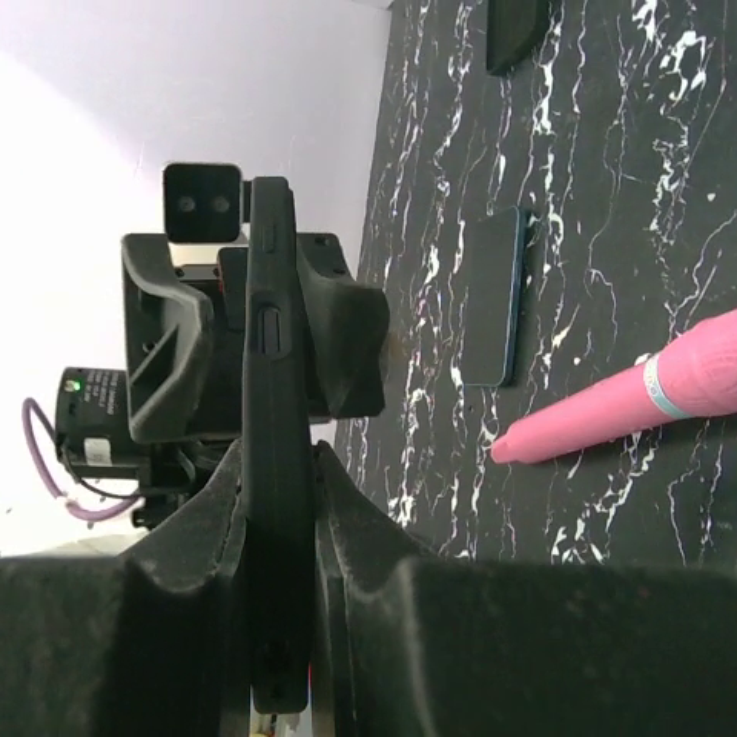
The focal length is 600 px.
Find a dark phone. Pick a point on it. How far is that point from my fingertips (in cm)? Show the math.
Where the fingertips would meet: at (285, 454), depth ≈ 14.9 cm
Dark phone: at (496, 238), depth ≈ 50.8 cm
Ahead = object depth - fingertip depth = 50.8 - 14.9 = 35.9 cm
Right of the fingertips ≈ 17.5 cm
Down from the fingertips ≈ -13.5 cm
Distance = √(ahead² + right² + down²) = √(35.9² + 17.5² + (-13.5)²) = 42.2 cm
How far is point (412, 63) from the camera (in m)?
0.760
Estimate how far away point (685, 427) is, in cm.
31.9
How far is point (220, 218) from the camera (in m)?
0.319
